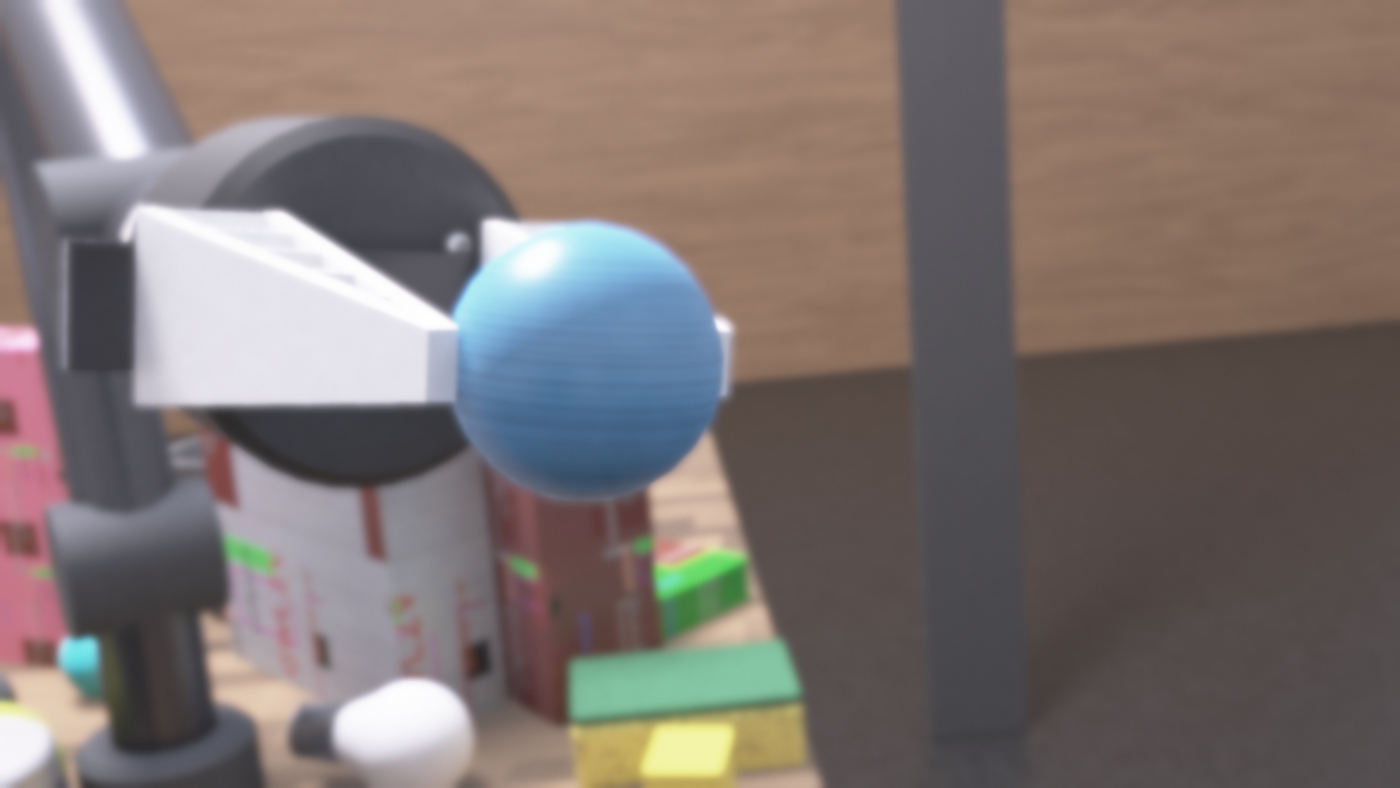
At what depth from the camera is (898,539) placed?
117.97 inches

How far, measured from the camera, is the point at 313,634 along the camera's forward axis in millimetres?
800

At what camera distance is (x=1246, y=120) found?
4.311 metres

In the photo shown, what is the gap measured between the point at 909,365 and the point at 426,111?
1419mm

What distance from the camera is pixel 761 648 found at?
745 mm

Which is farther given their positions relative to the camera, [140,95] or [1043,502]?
[1043,502]

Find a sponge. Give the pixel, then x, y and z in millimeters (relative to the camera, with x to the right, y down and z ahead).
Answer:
[684, 699], at (-7, 130, 696)

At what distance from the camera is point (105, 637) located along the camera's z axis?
671 mm

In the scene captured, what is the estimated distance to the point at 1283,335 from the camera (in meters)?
4.384

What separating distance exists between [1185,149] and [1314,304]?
57.2 centimetres

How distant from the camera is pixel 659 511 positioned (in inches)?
42.23

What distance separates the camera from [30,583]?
870mm

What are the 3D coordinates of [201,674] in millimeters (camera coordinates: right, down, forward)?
(-209, 118, 689)

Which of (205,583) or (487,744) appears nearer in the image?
(205,583)

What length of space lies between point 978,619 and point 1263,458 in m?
1.408

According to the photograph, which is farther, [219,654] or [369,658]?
[219,654]

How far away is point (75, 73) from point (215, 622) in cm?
48.2

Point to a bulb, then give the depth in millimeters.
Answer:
(388, 737), 673 millimeters

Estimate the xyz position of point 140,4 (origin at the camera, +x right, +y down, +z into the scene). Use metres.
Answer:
(-1.363, -0.949, 3.997)
